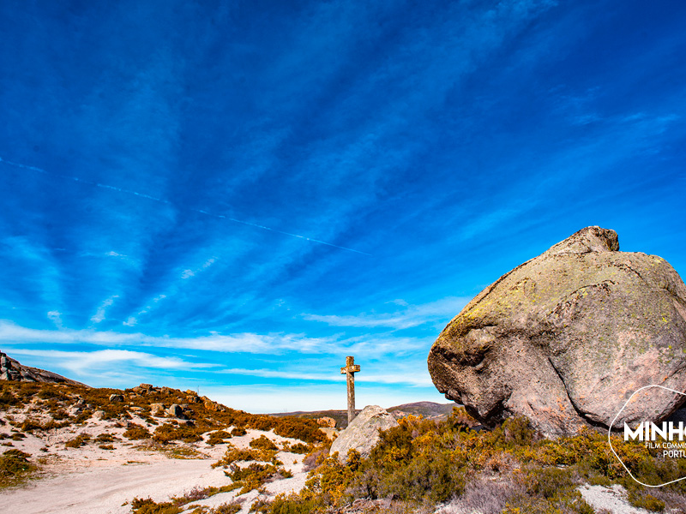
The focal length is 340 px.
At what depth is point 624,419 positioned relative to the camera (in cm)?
812

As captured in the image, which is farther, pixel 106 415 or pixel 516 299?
pixel 106 415

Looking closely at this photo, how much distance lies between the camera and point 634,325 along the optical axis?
27.1 ft

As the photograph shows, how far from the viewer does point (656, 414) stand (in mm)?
7945

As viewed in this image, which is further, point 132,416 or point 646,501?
point 132,416

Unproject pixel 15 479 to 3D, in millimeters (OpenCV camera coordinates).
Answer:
(-16341, 11132, 17299)

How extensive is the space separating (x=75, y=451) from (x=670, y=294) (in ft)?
105

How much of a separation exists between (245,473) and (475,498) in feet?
37.0

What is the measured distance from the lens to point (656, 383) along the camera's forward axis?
795cm

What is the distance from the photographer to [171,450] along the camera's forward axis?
25474mm

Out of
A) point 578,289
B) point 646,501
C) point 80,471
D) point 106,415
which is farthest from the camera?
point 106,415

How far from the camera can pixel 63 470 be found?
19167mm

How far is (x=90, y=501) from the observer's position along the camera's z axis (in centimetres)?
1390

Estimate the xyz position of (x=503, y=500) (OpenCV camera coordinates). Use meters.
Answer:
(3.24, 4.91, 6.72)

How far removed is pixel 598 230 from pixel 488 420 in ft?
25.6

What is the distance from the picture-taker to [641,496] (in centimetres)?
611

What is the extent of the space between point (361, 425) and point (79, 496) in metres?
12.6

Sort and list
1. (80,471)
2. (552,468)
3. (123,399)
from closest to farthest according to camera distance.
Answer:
(552,468) → (80,471) → (123,399)

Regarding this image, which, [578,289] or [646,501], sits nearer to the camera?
[646,501]

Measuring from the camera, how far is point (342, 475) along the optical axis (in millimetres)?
10346

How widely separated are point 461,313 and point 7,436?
1163 inches

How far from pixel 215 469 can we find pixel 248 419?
62.5ft

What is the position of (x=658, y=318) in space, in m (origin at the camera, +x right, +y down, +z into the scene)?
(7.81, 1.52, 8.17)
